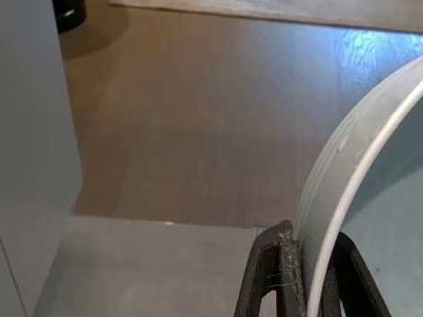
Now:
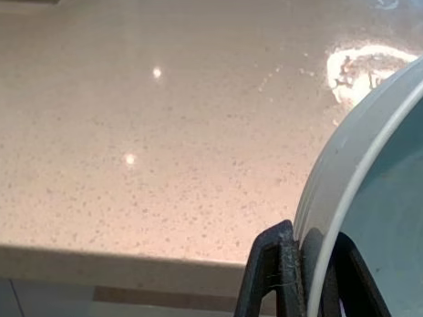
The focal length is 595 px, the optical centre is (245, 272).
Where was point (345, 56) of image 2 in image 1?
out of view
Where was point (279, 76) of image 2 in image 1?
out of view
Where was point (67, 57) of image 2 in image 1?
out of view
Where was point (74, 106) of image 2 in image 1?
out of view
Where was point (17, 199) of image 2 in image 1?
out of view
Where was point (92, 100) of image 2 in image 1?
out of view
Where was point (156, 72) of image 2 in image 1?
out of view
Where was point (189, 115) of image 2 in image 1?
out of view
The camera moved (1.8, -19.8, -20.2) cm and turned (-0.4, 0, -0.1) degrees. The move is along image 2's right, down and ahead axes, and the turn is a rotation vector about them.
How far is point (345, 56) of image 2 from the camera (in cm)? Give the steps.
In image 1: out of view, so can't triangulate
Estimated depth: about 65.3 cm
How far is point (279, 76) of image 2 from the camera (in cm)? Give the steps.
In image 1: out of view, so can't triangulate
Estimated depth: about 60.7 cm
